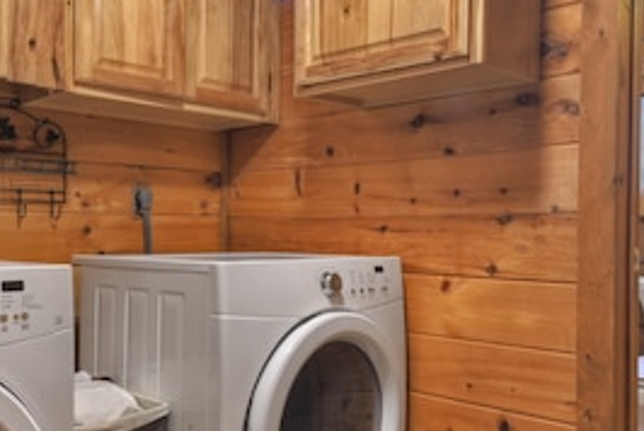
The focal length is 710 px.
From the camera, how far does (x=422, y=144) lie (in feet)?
6.82

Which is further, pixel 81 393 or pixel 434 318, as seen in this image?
pixel 434 318

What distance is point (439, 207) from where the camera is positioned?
6.67ft

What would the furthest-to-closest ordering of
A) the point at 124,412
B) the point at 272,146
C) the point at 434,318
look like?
the point at 272,146, the point at 434,318, the point at 124,412

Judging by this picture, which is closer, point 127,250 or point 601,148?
point 601,148

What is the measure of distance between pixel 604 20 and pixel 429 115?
54 cm

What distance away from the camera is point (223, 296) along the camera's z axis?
1553mm

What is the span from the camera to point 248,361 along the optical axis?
5.17ft

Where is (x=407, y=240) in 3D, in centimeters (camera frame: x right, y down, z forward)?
(25, 7, 210)

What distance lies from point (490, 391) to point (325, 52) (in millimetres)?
1010

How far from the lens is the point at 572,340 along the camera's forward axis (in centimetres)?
175

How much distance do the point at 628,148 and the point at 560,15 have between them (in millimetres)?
372

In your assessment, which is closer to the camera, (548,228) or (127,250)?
(548,228)

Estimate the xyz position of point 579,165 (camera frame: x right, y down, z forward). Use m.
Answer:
(0.62, -0.12, 1.73)

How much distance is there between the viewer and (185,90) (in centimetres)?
214

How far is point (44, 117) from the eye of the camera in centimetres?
215

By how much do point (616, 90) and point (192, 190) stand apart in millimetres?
1450

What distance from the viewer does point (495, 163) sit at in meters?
1.91

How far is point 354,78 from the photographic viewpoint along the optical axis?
1880 millimetres

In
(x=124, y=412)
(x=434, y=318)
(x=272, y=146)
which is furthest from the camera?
(x=272, y=146)

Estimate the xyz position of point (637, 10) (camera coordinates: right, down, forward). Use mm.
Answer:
(760, -494, 1741)

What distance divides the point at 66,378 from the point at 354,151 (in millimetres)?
1238

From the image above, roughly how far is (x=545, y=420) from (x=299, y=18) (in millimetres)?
1253
